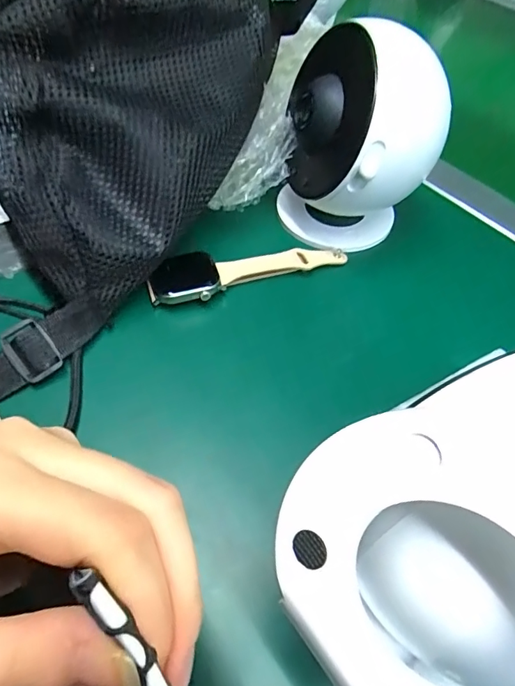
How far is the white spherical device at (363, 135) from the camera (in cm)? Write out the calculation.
Opposite edges: (363, 18), (363, 250)
True span: about 14.6 cm
Span in the image = 250 - 18 = 232 px
Focal length: about 470 px
Distance from the camera = focal length * true span / span in the image = 470 * 14.6 / 232 = 29.6 cm
